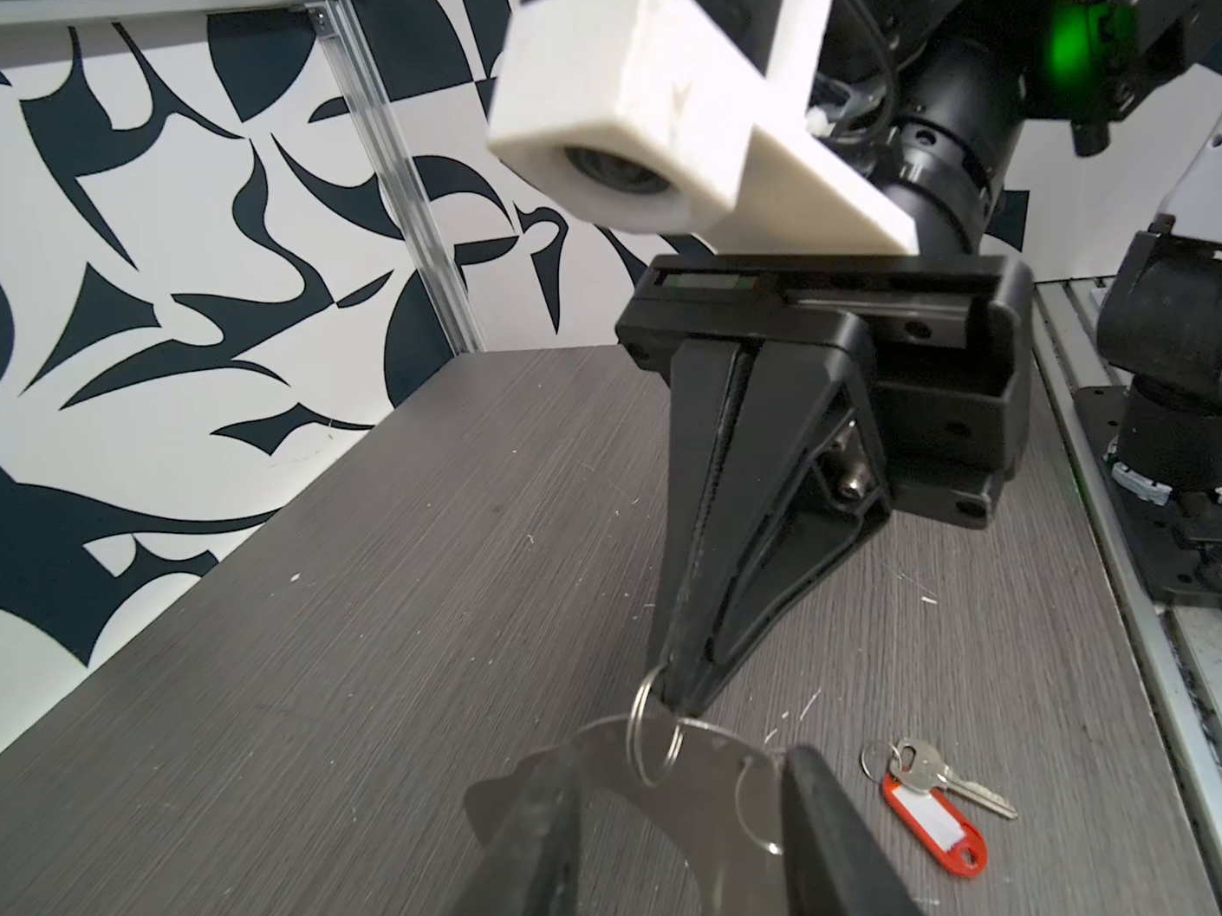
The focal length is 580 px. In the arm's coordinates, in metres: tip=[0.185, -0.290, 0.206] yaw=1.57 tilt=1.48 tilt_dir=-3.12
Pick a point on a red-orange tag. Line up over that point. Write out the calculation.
Red-orange tag: pixel (939, 813)
Going straight down, the gripper lands: below the image
Error right in the image ≈ 0.078 m
Error up in the image ≈ 0.085 m
Image right, in the arm's axes = (cos(yaw), sin(yaw)) = (cos(1.57), sin(1.57)) = (0.001, 1.000)
Image up, in the arm's axes = (-sin(yaw), cos(yaw)) = (-1.000, 0.001)
Move = error right · image right + error up · image up = 0.078 · (0.001, 1.000) + 0.085 · (-1.000, 0.001) = (-0.085, 0.078) m
Goal = tip + move = (0.185, -0.290) + (-0.085, 0.078) = (0.100, -0.212) m
Distance to move = √((-0.085)² + 0.078²) = 0.115 m
Lined up before moving (within 0.02 m)? 0.115 ≥ 0.02, so no
